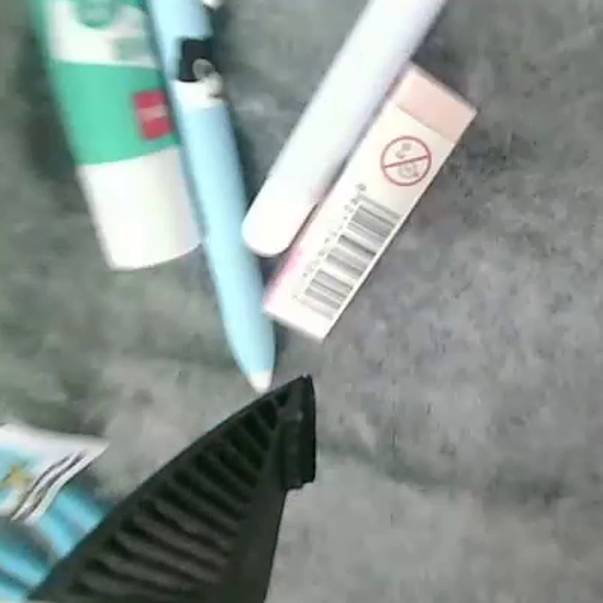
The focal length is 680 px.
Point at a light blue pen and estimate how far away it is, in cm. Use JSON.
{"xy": [181, 18], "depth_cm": 13.2}
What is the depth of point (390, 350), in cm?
17.2
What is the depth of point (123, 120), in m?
0.134
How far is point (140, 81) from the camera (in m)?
0.132
